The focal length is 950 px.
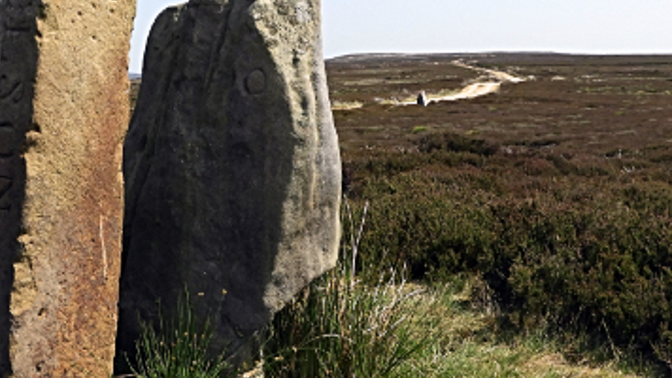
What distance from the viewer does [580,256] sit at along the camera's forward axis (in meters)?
8.82

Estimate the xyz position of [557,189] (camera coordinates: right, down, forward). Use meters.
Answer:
(2.88, 0.00, 12.72)

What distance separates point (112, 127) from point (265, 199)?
1.09 meters

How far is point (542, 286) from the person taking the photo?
8.29 m

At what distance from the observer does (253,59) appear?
545cm

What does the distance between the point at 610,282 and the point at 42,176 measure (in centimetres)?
521

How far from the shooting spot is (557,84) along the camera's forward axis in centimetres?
6462

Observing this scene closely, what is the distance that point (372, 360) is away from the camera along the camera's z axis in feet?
20.0

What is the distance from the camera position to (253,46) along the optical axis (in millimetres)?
5431

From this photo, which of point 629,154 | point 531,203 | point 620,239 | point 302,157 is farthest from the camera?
point 629,154

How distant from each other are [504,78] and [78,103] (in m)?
76.5

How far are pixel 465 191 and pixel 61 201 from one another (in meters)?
8.48

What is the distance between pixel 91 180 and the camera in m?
4.71

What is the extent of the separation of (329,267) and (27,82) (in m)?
2.36

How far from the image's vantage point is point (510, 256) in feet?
29.8

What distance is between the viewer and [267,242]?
5538 mm

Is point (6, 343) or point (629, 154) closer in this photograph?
point (6, 343)

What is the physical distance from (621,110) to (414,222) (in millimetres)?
30243

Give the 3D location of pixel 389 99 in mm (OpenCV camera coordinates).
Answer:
(2851, -4838, 51171)

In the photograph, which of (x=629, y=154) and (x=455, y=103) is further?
(x=455, y=103)

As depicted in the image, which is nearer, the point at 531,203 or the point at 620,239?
the point at 620,239

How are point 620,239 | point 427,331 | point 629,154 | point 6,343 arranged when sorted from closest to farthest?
point 6,343, point 427,331, point 620,239, point 629,154

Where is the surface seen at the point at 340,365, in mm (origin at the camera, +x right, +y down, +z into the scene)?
(23, 1118, 6082)
